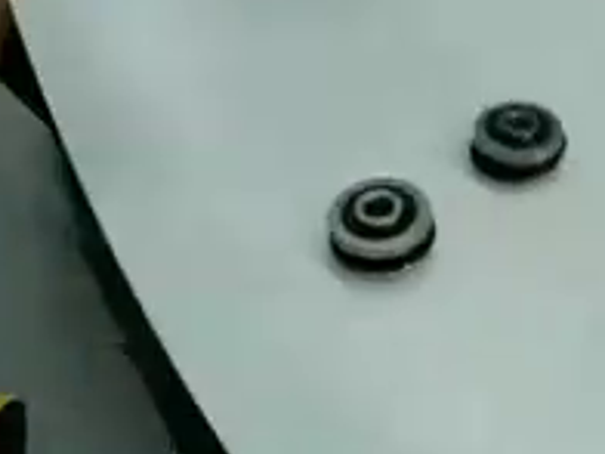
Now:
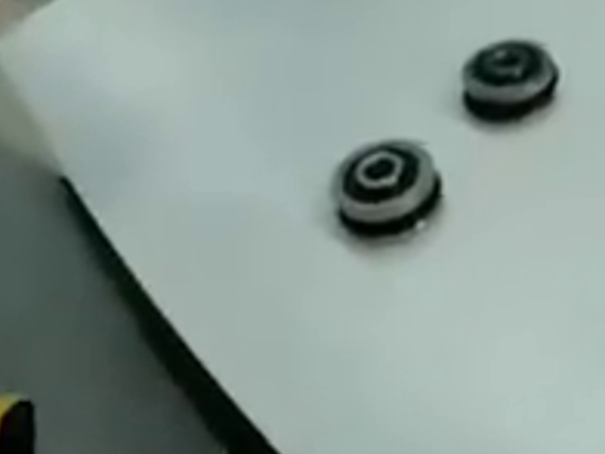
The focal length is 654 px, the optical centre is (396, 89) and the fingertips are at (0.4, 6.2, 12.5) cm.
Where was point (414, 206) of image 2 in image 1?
[407, 249]
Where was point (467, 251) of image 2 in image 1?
[455, 303]
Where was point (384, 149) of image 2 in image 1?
[385, 187]
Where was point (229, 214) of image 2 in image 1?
[224, 237]
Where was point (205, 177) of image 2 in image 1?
[203, 184]
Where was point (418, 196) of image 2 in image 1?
[412, 239]
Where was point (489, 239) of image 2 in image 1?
[477, 294]
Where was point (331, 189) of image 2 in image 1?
[327, 219]
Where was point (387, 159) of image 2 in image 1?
[387, 197]
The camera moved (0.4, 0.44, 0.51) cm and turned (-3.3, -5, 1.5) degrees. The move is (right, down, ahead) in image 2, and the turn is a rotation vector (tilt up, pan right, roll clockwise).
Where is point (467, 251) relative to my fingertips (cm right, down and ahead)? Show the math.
Match in image 1: (455, 303)
Lens distortion: too large to triangulate
Depth ≈ 23.9 cm
Right of the camera ≈ 2.7 cm
Down from the camera ≈ 6.1 cm
From the fingertips = (right, down, depth) - fingertips = (2.7, 6.1, 23.9) - (0.4, 6.2, 12.5) = (2.3, -0.1, 11.4) cm
Between the fingers? no
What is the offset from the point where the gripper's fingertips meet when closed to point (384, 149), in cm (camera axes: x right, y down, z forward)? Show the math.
Match in image 1: (385, 187)
Lens distortion: too large to triangulate
Depth ≈ 26.5 cm
Right of the camera = (x - centre x) × depth / focal length = (384 - 396) × 26.5 / 654 = -0.5 cm
Down from the camera = (y - centre y) × depth / focal length = (149 - 89) × 26.5 / 654 = 2.4 cm
From the fingertips = (right, down, depth) - fingertips = (-0.5, 2.4, 26.5) - (0.4, 6.2, 12.5) = (-0.9, -3.8, 14.0) cm
Between the fingers? no
